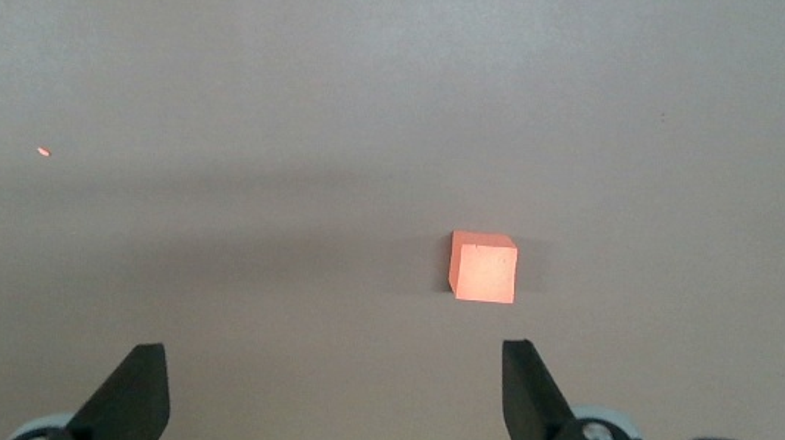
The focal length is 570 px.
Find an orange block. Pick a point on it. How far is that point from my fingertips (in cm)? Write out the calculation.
Where the fingertips would meet: at (335, 350), depth ~ 16.4 cm
Orange block: at (482, 272), depth ~ 61.2 cm
Ahead = object depth - fingertip depth = 61.2 - 16.4 = 44.8 cm
Right of the fingertips ~ 12.8 cm
Down from the fingertips ~ 7.9 cm
Distance = sqrt(ahead**2 + right**2 + down**2) = sqrt(44.8**2 + 12.8**2 + 7.9**2) = 47.3 cm
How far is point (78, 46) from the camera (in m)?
0.63
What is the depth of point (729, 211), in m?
0.65
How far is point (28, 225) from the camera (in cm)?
65.7
